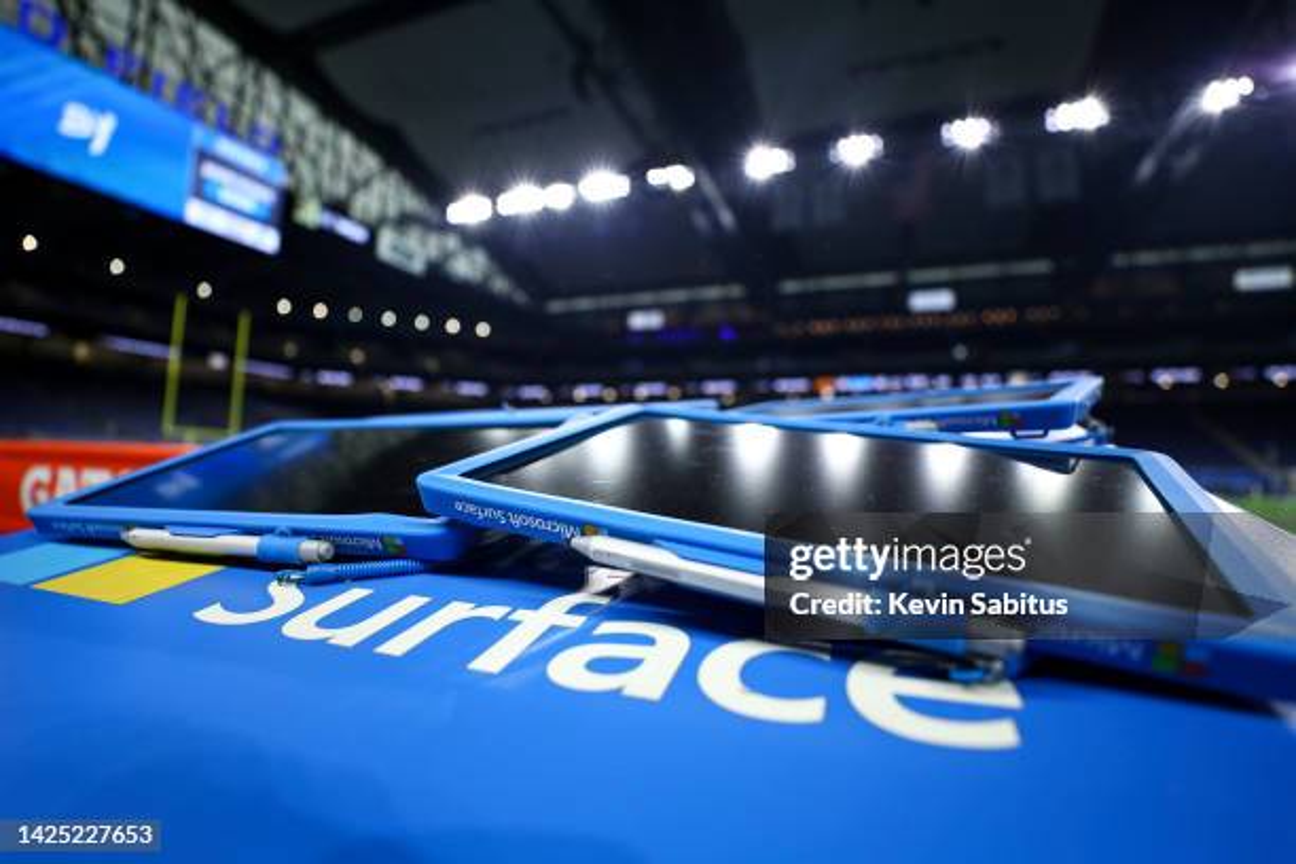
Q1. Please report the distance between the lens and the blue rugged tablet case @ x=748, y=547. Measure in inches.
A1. 7.3 in.

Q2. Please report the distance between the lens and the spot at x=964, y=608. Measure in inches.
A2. 6.4 in.

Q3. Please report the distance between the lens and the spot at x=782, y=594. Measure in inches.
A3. 7.0 in.

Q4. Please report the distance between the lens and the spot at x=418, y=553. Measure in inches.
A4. 9.8 in.

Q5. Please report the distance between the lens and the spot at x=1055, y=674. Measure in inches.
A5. 6.5 in.

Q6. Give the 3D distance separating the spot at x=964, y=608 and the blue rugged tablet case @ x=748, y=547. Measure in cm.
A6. 5.4 cm.

